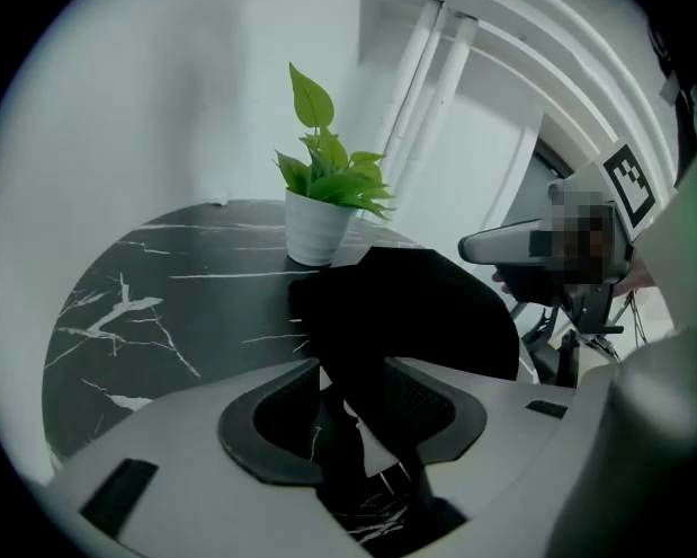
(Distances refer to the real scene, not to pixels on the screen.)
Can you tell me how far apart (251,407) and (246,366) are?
0.231 ft

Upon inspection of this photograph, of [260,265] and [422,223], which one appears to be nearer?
[260,265]

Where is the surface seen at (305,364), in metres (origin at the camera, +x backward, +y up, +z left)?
(-0.096, -0.052, 0.026)

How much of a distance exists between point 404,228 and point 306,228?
822 millimetres

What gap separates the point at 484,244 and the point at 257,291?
0.223 meters

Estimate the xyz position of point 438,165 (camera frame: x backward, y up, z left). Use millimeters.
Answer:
(-750, 613, -484)

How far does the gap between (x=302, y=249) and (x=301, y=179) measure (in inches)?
3.64

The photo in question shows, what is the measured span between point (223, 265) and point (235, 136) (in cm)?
40.5

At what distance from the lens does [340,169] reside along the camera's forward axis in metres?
0.193

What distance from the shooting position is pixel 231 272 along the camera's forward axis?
18.6 centimetres

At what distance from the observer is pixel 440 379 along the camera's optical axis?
6.7 cm

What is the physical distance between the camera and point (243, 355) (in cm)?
11.6

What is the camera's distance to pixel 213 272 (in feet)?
0.574

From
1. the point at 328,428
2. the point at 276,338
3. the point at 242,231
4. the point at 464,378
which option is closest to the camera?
the point at 464,378

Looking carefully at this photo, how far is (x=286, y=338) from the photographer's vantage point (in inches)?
5.61

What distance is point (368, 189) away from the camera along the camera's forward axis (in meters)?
0.220

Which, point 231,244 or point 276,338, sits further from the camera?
point 231,244

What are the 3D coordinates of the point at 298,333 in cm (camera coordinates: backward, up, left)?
(-15.2, -5.1, 4.6)

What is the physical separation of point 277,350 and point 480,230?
119.7 cm

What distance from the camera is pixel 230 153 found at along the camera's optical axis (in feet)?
1.105

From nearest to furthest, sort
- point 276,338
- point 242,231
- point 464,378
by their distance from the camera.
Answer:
point 464,378 < point 276,338 < point 242,231

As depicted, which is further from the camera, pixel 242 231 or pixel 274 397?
pixel 242 231

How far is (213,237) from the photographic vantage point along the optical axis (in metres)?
0.233
